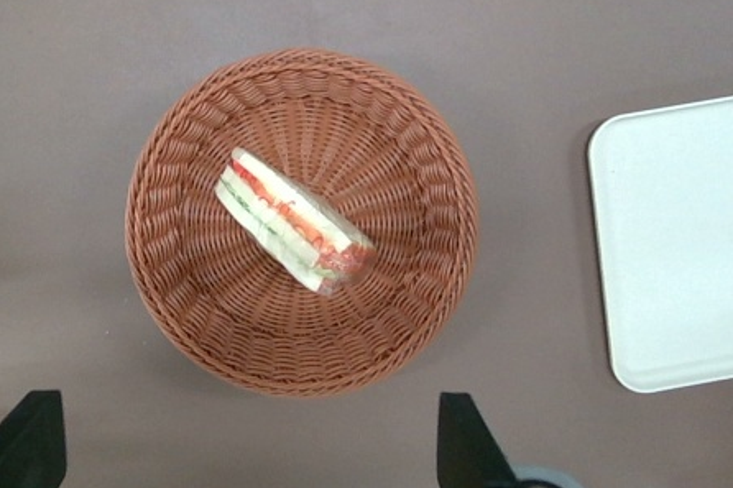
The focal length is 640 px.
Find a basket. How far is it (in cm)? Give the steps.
Pixel: (344, 127)
Edge pixels: (146, 145), (457, 301)
Span in the image = √((457 - 146)² + (301 - 145)²) = 348 px
True span ≈ 28.9 cm
Depth = focal length × true span / span in the image = 640 × 28.9 / 348 = 53.1 cm
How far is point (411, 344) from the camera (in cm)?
54.4
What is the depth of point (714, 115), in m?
0.58
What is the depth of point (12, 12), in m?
0.56
